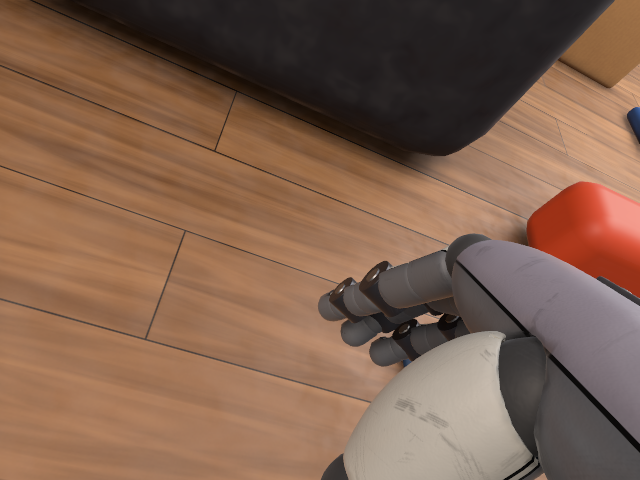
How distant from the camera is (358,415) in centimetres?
48.2

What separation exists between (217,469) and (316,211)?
12.78 inches

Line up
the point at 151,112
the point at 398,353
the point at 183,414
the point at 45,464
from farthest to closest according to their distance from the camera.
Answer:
the point at 151,112, the point at 183,414, the point at 45,464, the point at 398,353

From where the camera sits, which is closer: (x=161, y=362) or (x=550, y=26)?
(x=161, y=362)

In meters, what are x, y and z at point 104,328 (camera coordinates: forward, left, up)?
(0.424, 0.193, -0.079)

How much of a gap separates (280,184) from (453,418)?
55.2 centimetres

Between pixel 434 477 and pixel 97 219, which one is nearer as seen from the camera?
pixel 434 477

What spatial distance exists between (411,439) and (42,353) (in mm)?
404

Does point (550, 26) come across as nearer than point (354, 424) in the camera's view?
No

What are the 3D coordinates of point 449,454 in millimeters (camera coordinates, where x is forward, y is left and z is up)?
(74, -20, -33)

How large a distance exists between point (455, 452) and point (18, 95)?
59.7cm

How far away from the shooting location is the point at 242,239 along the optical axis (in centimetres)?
54.0

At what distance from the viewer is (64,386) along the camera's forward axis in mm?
386

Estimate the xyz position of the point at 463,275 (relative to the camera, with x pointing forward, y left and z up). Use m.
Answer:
(0.104, -0.031, -0.008)

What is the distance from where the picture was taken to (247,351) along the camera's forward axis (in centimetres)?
46.9

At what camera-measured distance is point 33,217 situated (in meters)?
0.451

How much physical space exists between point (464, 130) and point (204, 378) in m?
0.468

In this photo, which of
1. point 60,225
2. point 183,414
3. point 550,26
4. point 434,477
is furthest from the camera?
point 550,26

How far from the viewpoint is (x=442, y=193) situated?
2.467 feet

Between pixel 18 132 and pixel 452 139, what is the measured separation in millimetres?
532

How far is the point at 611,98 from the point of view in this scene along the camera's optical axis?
134.5 cm

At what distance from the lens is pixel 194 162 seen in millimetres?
571

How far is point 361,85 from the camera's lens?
1.993 ft
